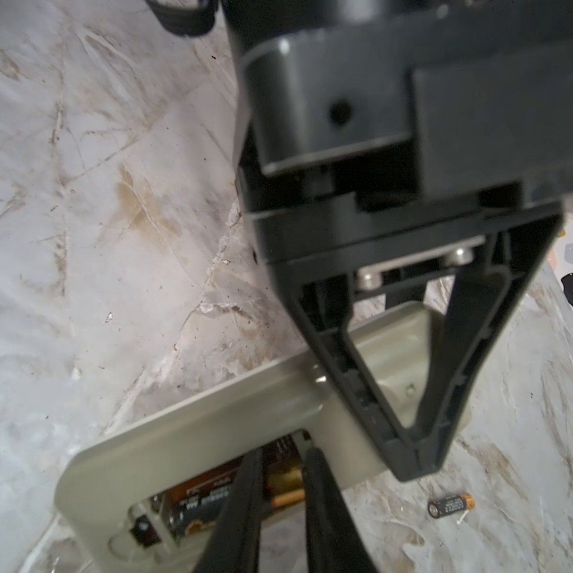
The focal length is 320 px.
Is the seated battery seen at (199, 507) within the 5 cm mark from the gripper's fingertips when measured in a straight line?
=> yes
Is the remote control seen at (220, 426) to the left of the parallel jaws?
=> yes
What's the vertical direction in the image for the gripper to retreat from the remote control seen at (220, 426)?
=> down
